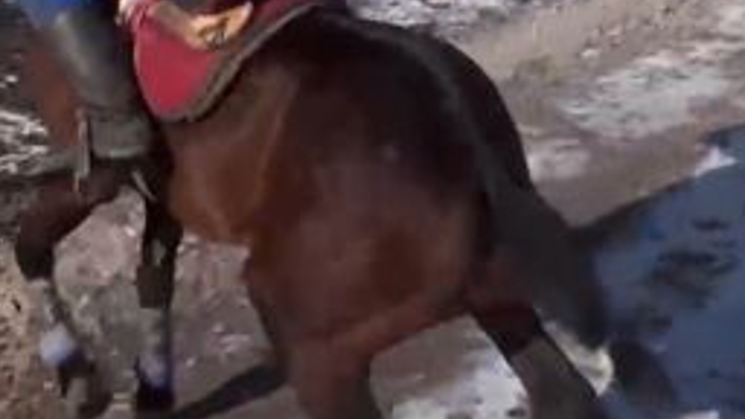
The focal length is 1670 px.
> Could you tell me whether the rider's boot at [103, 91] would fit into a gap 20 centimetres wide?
yes
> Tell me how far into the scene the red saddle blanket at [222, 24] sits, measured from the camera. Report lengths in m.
The red saddle blanket at [222, 24] sits about 3.615 metres away.
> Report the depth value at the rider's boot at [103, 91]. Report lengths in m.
It's roughly 3.707 metres from the lens.
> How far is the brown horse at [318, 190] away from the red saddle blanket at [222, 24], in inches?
16.5 inches or so.
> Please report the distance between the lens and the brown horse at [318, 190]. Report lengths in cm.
Maybe 358.8 centimetres.
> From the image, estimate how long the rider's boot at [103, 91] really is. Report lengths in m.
Approximately 0.384 metres.
